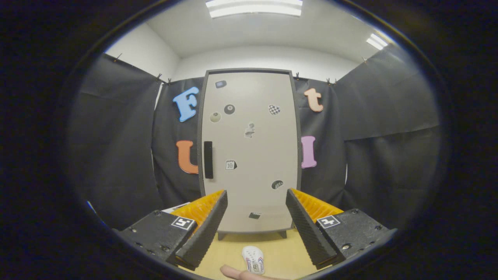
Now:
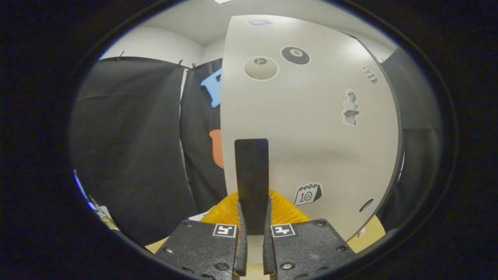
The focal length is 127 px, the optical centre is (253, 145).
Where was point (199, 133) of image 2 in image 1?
[168, 142]
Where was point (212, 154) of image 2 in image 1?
[178, 161]
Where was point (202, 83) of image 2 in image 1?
[174, 99]
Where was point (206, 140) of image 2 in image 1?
[173, 149]
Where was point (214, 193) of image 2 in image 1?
[180, 195]
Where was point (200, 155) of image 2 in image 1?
[167, 160]
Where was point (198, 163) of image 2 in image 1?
[165, 167]
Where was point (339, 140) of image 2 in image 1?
[243, 140]
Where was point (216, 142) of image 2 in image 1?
[183, 152]
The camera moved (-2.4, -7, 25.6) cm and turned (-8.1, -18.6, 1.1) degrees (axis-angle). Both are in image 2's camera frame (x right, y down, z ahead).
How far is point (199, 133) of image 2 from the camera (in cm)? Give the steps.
Match in image 1: (168, 142)
Lens distortion: too large to triangulate
Estimated depth ≈ 87.1 cm
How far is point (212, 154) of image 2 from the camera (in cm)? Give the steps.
Match in image 1: (178, 161)
Lens distortion: too large to triangulate
Estimated depth ≈ 84.3 cm
